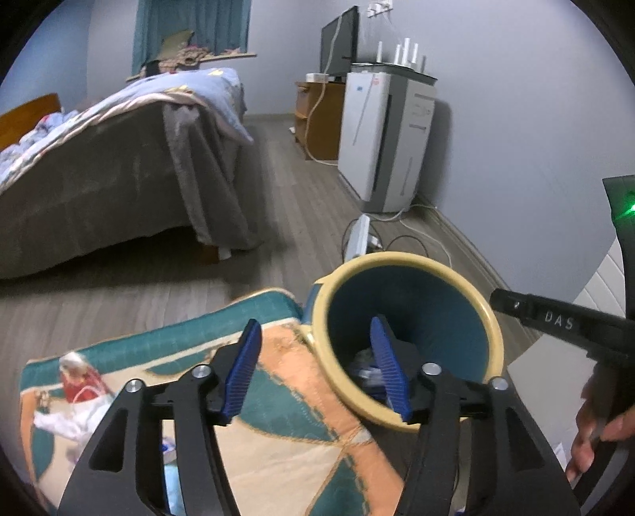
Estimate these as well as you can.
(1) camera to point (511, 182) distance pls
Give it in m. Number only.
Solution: 0.522
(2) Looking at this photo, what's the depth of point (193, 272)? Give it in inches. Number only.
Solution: 25.8
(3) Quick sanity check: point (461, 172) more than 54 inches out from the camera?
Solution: No
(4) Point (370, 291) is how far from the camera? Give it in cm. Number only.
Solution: 36.6
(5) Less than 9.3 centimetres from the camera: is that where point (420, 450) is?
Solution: Yes
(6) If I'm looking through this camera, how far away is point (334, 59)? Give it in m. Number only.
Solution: 0.983
